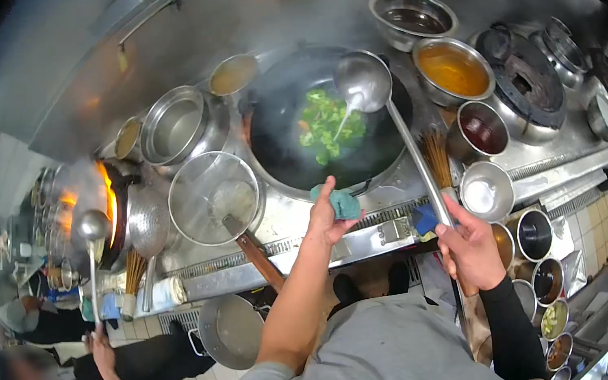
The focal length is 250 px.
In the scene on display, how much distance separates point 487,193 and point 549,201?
499 mm

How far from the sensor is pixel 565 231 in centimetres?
89.8

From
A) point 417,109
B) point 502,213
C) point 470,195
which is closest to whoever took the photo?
point 502,213

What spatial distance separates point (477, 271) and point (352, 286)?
3.975 ft

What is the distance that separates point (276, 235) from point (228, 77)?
61.7 centimetres

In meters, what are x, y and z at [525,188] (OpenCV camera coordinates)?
(0.725, -0.031, 0.593)

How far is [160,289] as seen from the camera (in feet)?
2.297

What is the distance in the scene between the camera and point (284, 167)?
0.684 metres

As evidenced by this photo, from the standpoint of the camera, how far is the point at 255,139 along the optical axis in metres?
0.705

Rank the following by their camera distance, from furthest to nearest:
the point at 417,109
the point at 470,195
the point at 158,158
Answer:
1. the point at 158,158
2. the point at 417,109
3. the point at 470,195

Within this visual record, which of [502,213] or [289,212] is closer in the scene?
[502,213]

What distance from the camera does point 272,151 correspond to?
69.5 cm

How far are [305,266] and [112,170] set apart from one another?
1023 millimetres

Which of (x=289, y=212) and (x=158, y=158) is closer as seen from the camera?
(x=289, y=212)

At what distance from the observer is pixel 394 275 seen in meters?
1.338

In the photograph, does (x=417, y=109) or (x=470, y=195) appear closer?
(x=470, y=195)

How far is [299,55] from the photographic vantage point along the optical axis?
2.384 ft

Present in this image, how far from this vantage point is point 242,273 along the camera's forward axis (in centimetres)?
70.7

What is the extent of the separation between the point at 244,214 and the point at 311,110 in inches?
15.13

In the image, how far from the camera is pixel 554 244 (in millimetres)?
864

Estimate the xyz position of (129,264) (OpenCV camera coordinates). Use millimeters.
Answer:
(-712, 266, 796)

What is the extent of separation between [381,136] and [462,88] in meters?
0.364

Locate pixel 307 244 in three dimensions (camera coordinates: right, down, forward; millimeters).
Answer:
(6, 102, 465)
